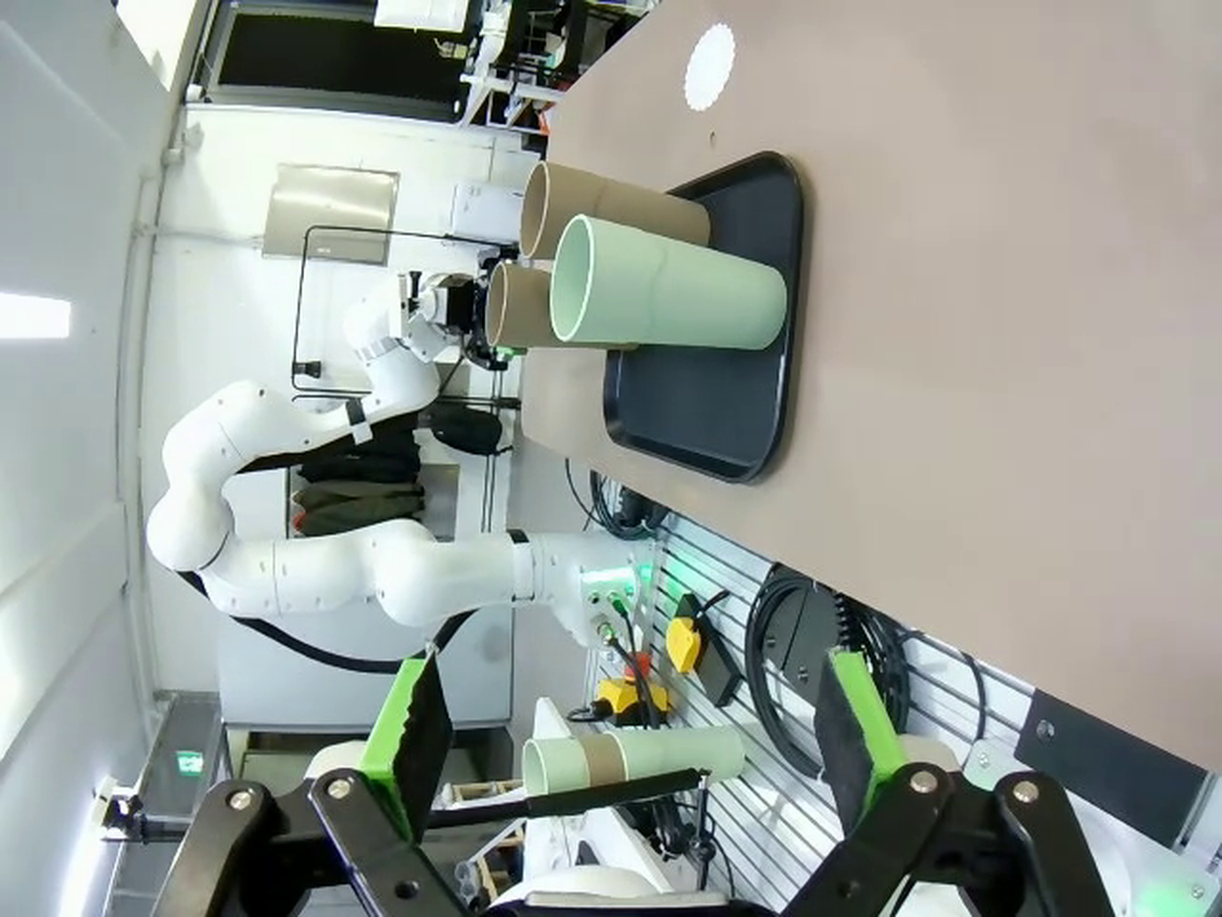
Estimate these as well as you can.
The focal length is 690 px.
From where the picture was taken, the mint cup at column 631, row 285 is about 43 cm away.
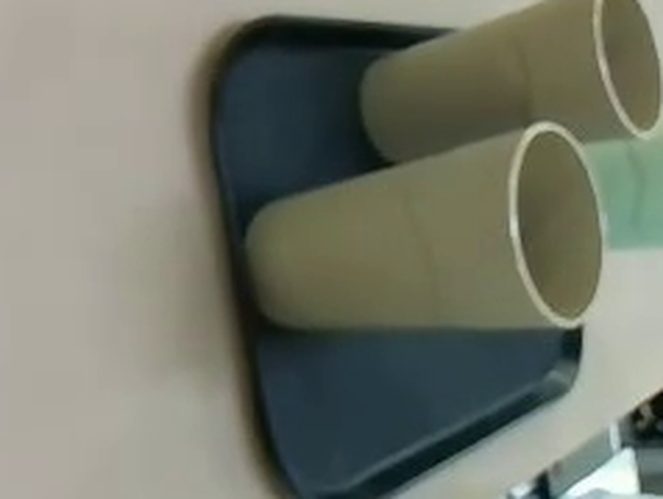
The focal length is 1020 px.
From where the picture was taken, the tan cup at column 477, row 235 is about 40 cm away.
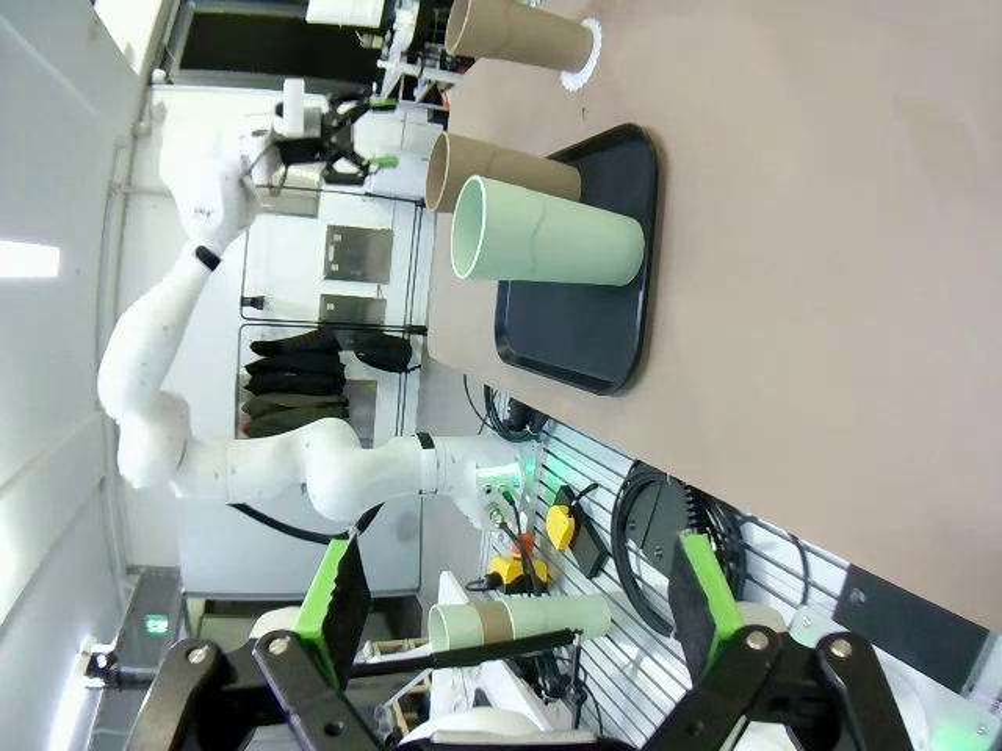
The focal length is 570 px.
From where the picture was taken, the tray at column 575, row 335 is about 61 cm away.
